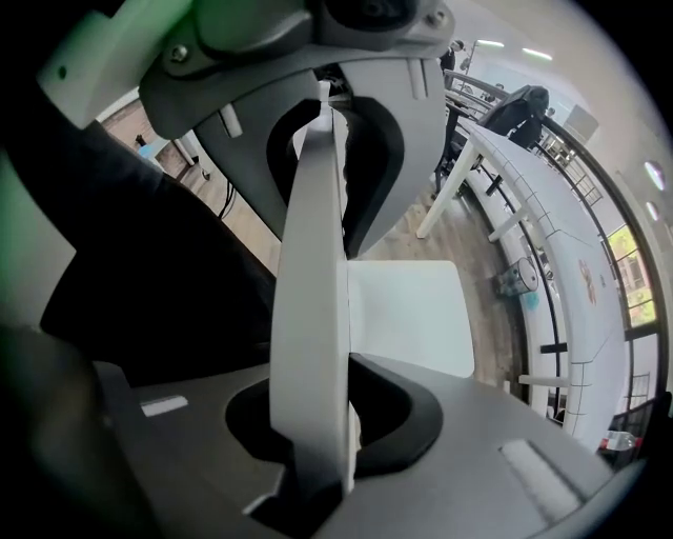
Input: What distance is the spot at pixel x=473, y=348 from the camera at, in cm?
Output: 73.3 cm
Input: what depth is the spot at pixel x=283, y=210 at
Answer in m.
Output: 0.072 m
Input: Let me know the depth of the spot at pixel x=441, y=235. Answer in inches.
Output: 40.0 in
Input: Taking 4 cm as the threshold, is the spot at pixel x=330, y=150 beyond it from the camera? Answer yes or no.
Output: yes
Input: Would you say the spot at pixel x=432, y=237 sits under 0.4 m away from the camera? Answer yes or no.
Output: no
